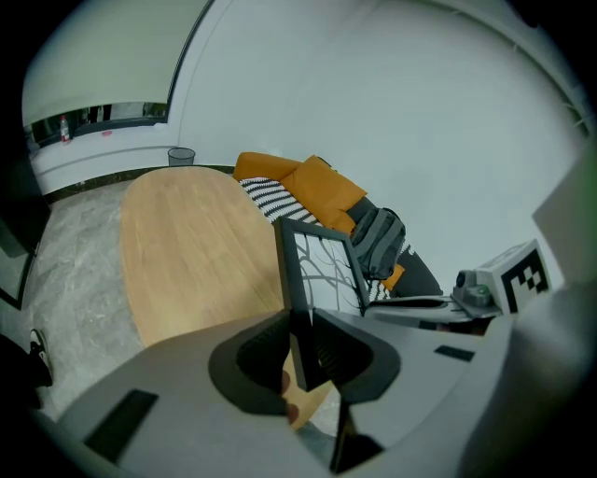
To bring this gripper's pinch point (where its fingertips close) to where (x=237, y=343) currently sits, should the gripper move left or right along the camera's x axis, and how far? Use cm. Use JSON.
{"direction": "left", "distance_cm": 3.7}

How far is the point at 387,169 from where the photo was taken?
2.800ft

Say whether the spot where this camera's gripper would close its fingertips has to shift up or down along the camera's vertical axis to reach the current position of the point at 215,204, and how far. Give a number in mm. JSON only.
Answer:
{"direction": "up", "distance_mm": 183}

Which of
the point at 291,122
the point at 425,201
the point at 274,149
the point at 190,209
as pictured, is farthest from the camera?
the point at 274,149

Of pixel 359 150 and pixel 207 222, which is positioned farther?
pixel 359 150

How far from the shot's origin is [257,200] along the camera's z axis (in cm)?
76.5

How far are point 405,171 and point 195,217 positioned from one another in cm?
121.5

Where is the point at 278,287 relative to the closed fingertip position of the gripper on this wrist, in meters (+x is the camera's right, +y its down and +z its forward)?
(-0.070, 0.090, 0.295)

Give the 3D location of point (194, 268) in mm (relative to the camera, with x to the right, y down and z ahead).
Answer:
(-272, 76, 313)

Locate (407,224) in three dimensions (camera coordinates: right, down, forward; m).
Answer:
(0.757, -0.102, 0.846)

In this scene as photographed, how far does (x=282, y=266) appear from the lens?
12.0cm

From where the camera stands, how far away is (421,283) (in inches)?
30.90

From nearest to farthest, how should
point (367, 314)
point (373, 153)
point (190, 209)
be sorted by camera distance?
1. point (367, 314)
2. point (190, 209)
3. point (373, 153)

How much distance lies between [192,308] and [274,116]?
169.9 centimetres

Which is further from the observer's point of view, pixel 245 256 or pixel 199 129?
pixel 199 129

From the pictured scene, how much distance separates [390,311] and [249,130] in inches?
66.73

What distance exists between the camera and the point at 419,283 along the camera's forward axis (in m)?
0.790

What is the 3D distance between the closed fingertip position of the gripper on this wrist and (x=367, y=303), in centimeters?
8.1

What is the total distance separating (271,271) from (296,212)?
0.504m

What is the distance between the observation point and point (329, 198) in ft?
2.922

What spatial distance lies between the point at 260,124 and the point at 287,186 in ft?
2.852

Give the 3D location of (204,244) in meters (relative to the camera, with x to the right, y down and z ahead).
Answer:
(-0.278, 0.015, 0.370)

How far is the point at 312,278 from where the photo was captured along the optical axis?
0.125 metres

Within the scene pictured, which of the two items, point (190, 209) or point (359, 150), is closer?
point (190, 209)

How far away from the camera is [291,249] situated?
126 mm

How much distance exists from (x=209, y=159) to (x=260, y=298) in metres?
1.506

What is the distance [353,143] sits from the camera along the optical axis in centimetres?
95.0
